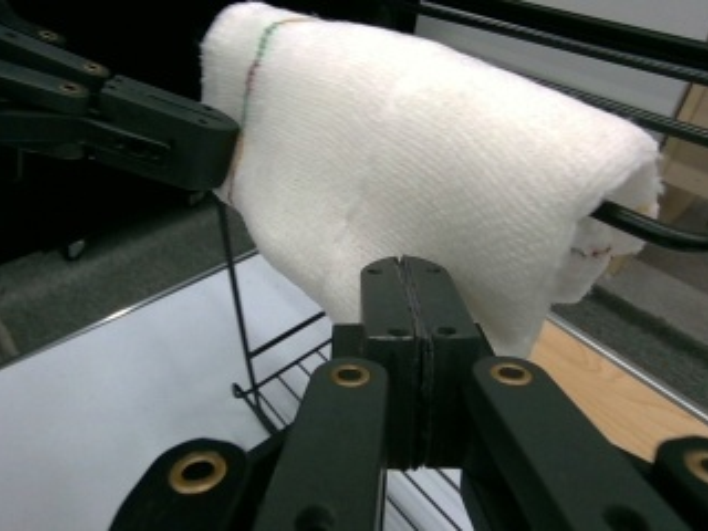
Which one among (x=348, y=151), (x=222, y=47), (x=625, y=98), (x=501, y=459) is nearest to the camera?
(x=501, y=459)

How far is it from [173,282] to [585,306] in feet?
3.838

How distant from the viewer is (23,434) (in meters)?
0.340

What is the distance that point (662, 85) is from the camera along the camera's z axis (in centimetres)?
109.9

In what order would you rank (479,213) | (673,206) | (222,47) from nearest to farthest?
(479,213) → (222,47) → (673,206)

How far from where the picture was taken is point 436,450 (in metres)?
0.079

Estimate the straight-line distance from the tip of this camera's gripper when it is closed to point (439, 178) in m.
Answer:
0.033

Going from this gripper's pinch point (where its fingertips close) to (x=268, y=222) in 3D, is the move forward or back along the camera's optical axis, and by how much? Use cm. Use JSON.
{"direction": "forward", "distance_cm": 4.9}

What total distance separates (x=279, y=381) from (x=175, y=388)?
8.0 cm

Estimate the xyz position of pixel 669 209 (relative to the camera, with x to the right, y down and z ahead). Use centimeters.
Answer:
(96.6, -17.3, 145.5)

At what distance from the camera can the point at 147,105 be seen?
0.478ft

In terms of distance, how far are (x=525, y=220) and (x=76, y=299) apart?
57.65 inches

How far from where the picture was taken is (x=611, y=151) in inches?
3.99

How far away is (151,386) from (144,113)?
284mm

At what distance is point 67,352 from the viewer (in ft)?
1.294

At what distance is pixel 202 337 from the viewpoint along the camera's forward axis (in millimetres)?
414

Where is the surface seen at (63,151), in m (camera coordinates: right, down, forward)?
(-0.090, -0.035, 0.148)

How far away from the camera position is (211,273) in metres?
0.478

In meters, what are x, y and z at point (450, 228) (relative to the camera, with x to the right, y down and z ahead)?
(0.021, -0.008, 0.107)

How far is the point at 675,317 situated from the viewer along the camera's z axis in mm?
1292

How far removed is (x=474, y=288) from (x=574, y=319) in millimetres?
1316

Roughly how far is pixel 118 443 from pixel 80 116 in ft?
0.889

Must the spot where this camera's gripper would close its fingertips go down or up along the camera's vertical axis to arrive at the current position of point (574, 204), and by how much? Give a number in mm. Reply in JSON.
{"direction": "up", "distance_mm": 20}

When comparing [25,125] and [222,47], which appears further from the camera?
[222,47]

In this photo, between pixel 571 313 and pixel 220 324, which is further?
pixel 571 313

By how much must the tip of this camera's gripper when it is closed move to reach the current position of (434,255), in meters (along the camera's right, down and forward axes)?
(0.009, -0.009, 0.001)

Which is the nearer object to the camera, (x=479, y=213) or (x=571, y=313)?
(x=479, y=213)
